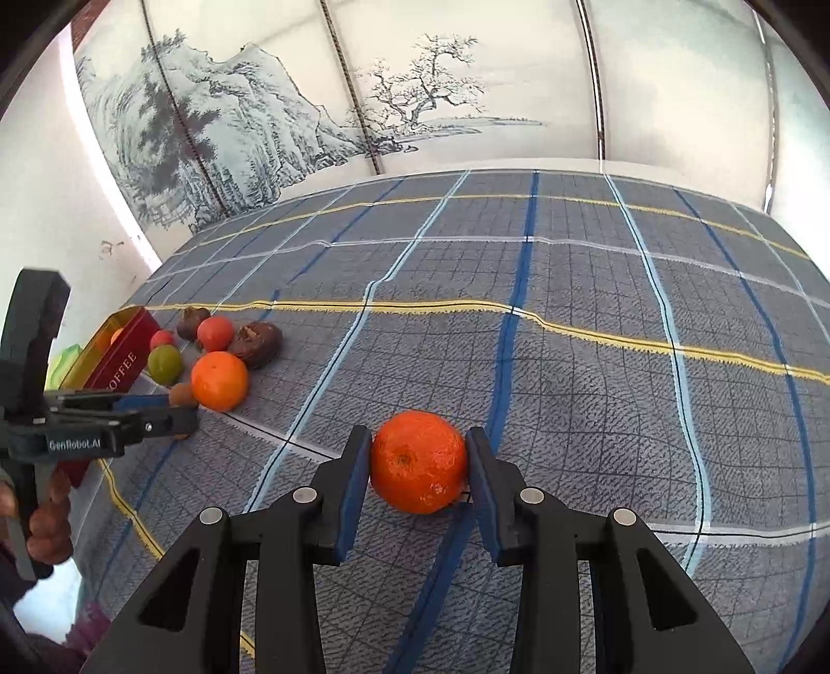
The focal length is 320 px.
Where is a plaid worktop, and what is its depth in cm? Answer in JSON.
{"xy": [597, 374], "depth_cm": 14.1}
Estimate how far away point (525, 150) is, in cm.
52.0
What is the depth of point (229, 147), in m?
0.614
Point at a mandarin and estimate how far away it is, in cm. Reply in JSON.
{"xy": [418, 460], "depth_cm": 9.7}
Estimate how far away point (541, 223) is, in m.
0.266
